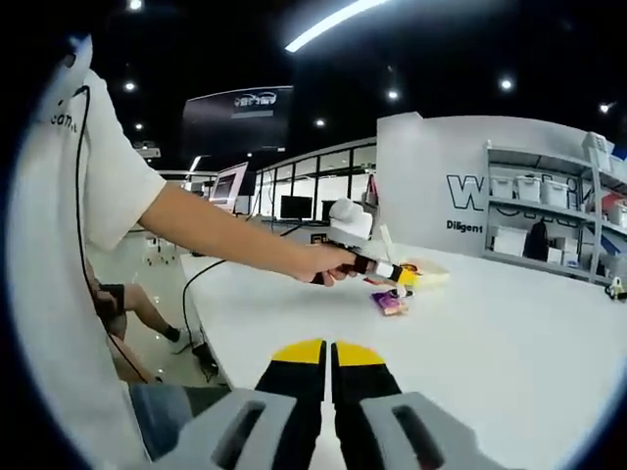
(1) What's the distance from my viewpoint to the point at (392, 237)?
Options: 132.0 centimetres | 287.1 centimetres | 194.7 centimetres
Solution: 287.1 centimetres
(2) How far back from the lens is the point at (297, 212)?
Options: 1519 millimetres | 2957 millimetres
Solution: 2957 millimetres
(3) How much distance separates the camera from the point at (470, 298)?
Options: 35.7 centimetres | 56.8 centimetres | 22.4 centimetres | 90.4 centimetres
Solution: 35.7 centimetres
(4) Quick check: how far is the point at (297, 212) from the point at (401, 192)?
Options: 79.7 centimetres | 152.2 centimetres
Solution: 152.2 centimetres
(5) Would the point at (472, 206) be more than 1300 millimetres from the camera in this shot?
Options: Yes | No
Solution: Yes
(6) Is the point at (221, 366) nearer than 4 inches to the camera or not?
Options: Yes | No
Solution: No
